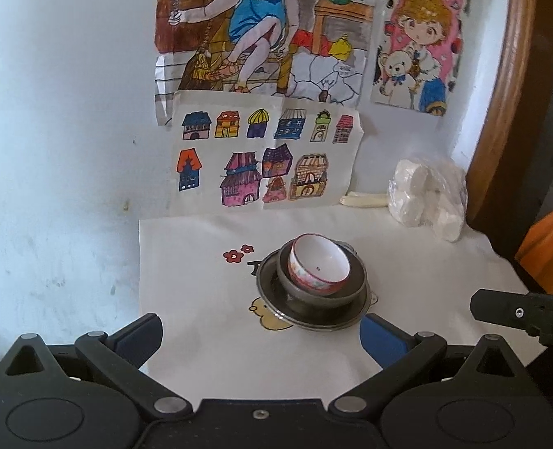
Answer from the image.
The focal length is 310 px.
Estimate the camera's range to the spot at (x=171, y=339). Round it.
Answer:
~14 inches
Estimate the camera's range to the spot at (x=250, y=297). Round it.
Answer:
~17 inches
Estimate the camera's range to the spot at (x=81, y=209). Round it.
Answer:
~19 inches
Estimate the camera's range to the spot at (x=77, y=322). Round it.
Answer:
~25 inches
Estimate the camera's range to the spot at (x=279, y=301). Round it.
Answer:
~16 inches
